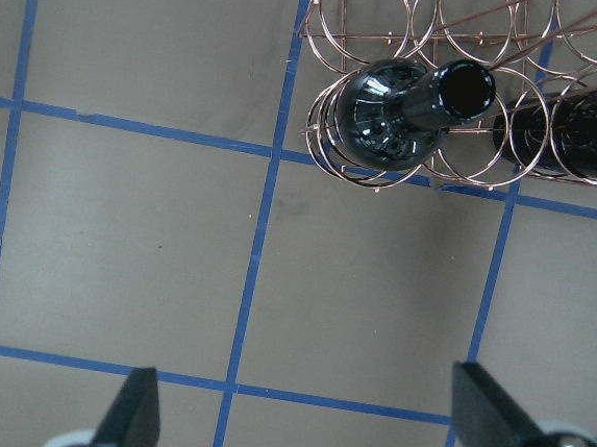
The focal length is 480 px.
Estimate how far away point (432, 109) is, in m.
0.213
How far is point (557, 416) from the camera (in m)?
0.503
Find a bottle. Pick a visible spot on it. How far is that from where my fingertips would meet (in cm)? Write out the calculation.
Where the fingertips would meet: at (302, 374), depth ≈ 16.0 cm
Bottle: at (396, 108), depth ≈ 26.9 cm
Forward = object depth − fingertip depth = 26.9 − 16.0 = 10.9 cm
Right of the fingertips ≈ 6.0 cm
Down from the fingertips ≈ -10.7 cm
Distance = √(forward² + right² + down²) = √(10.9² + 6.0² + (-10.7)²) = 16.4 cm
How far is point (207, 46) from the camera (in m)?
0.445
